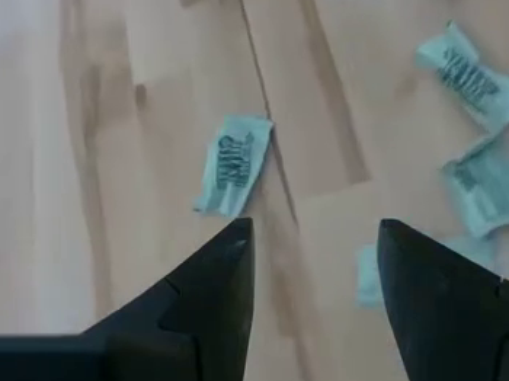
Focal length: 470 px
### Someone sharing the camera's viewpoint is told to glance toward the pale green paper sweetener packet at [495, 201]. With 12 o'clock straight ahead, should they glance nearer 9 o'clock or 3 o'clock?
3 o'clock

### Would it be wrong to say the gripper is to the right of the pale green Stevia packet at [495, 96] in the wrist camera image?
yes

